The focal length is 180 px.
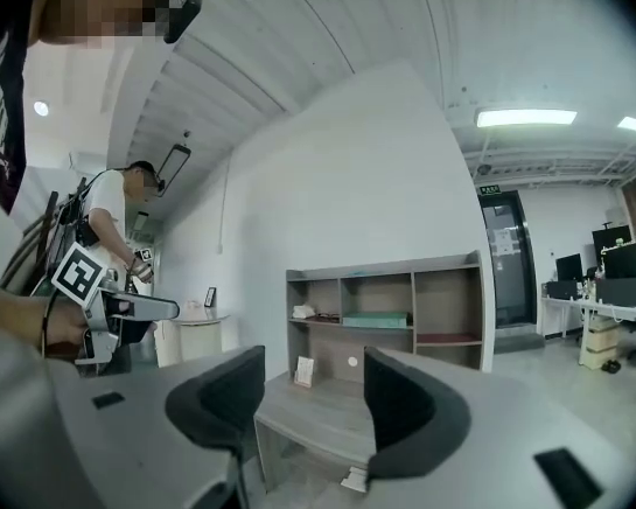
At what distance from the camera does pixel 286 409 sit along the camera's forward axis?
0.55 meters

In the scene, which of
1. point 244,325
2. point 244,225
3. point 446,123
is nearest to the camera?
point 446,123

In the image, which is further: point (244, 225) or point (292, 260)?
point (244, 225)

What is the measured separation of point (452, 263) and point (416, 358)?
0.78 meters

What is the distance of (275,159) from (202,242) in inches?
51.19

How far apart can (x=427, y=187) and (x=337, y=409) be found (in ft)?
3.42

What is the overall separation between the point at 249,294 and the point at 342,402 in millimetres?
972

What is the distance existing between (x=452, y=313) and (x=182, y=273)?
291.7 centimetres

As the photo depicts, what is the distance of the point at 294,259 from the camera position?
3.542 ft

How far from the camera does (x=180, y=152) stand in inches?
51.58

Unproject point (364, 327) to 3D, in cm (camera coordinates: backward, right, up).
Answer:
(-64.2, 18.3, -28.3)

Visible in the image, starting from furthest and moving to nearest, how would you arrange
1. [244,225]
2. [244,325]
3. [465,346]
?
[244,225], [244,325], [465,346]

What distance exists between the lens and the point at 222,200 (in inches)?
67.69

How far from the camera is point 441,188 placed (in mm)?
702

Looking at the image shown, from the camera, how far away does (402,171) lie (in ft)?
2.66

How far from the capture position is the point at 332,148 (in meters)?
1.06

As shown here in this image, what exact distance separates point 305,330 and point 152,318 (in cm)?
87.0

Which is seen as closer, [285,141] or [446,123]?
[446,123]

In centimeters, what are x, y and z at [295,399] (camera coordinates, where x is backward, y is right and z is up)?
(-62.4, -9.4, -63.1)

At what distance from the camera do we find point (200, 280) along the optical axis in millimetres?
1764

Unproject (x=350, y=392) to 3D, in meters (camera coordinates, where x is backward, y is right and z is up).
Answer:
(-0.668, 0.154, -0.630)

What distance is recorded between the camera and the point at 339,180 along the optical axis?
993mm

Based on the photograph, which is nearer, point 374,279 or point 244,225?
point 374,279
